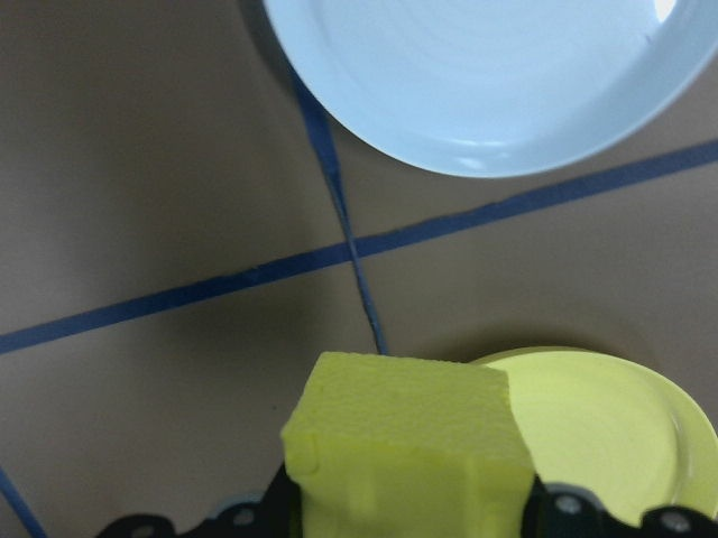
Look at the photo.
[request] please estimate depth for the yellow plate near <606, 426>
[centimetres]
[reply] About 28.5cm.
[request] Am I right that the surface at <44, 228> is closer to the camera than the surface at <79, 429>, or not? Yes or no?
[reply] Yes
[request] Estimate depth: the surface at <174, 31>. [centimetres]
[reply] Around 22.4cm.
[request] The surface at <364, 334> — depth in centimetres?
[reply] It's roughly 27.2cm from the lens.
[request] Depth of the surface at <383, 238> from the viewer in centimetres?
[reply] I'd estimate 25.3cm.
